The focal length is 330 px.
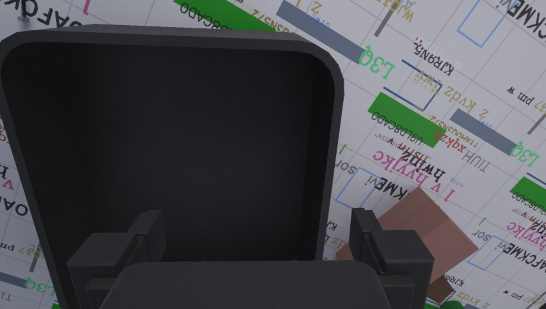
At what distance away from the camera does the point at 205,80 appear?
27.2cm

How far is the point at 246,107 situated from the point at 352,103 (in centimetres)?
9.5

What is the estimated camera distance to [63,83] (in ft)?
0.840

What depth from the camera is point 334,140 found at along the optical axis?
0.220m

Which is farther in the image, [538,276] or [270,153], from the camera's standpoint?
[538,276]

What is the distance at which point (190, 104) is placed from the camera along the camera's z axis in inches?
11.02

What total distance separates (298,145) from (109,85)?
169 millimetres

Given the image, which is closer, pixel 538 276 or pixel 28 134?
pixel 28 134

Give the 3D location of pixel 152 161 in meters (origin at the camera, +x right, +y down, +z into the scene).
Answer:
(-0.110, 0.006, 0.299)

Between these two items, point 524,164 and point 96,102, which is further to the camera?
point 524,164

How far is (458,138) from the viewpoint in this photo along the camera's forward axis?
312mm

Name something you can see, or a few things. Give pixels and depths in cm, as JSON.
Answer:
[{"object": "bin", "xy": [173, 139], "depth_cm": 29.2}, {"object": "bolt", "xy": [23, 13], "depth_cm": 24.2}]

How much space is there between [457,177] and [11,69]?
1.238ft

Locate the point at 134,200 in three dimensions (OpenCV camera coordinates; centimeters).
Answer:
(-13.3, 4.4, 31.5)

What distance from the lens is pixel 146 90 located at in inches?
10.74

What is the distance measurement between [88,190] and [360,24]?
0.916 feet

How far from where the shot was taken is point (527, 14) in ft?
0.884

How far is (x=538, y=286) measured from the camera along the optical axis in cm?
40.2
